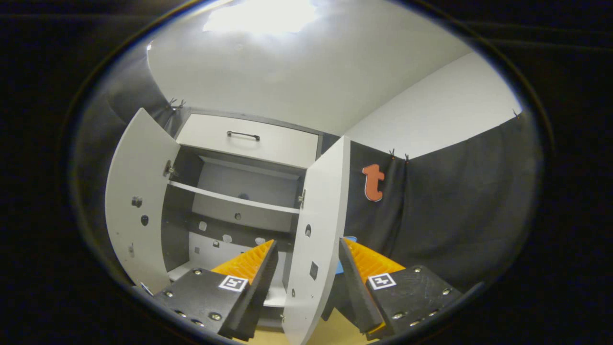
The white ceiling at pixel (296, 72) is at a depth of 1478 millimetres.
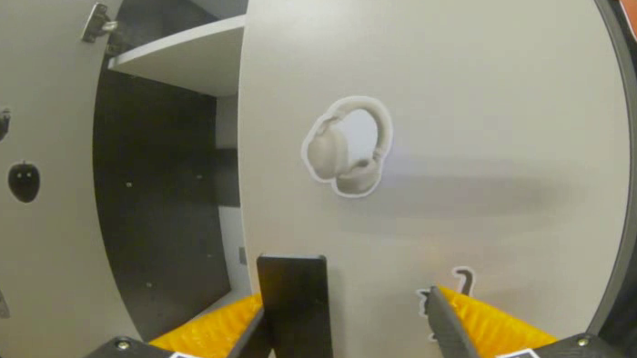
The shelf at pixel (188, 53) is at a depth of 272 millimetres.
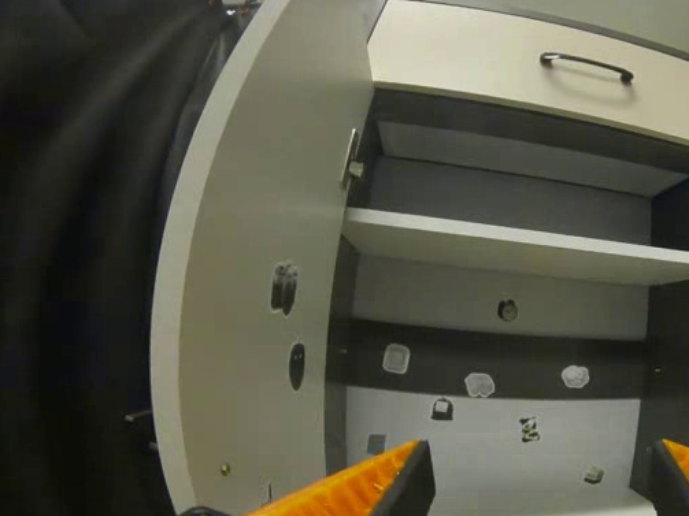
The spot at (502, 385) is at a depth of 644 millimetres.
